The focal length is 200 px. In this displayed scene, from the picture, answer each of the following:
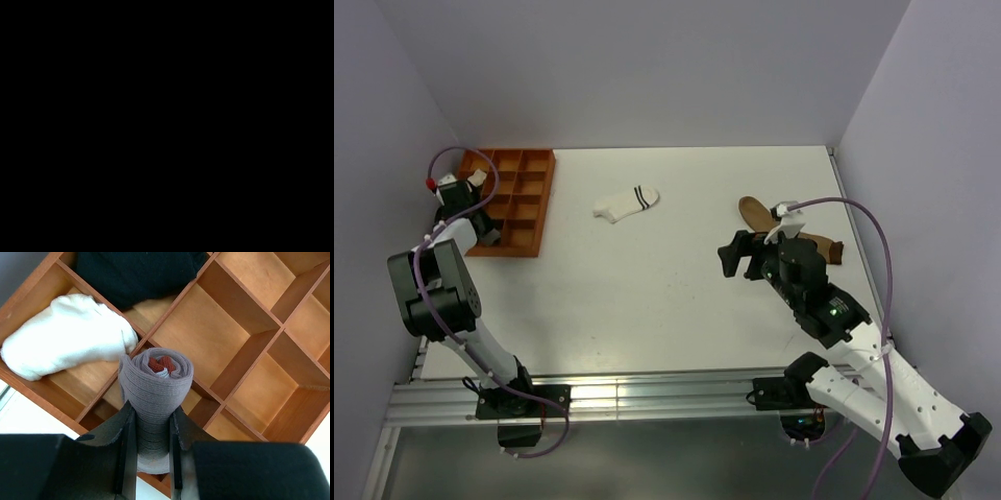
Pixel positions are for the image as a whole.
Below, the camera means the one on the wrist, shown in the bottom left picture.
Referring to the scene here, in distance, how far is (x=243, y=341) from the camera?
0.210 metres

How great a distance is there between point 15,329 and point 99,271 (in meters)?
0.076

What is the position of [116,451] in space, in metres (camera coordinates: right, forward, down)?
(-0.017, 0.071, 0.026)

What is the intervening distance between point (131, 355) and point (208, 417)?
8.3 centimetres

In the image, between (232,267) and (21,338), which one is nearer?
(21,338)

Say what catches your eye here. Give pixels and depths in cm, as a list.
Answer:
- brown wooden divided tray (207, 318): 20.3 cm

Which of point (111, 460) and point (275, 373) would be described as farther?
point (275, 373)

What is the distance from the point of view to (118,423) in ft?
0.306

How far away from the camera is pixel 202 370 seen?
205mm

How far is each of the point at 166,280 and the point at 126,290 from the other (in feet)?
0.105

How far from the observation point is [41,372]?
0.151m

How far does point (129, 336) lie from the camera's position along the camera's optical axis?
0.493 feet

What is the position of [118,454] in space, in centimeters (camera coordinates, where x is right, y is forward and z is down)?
(-1.7, 7.5, 2.9)

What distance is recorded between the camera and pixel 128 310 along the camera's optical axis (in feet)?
0.612

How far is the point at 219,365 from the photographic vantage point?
208 mm

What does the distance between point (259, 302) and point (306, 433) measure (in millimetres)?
127

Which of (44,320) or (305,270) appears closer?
(44,320)

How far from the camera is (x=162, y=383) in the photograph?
102 millimetres
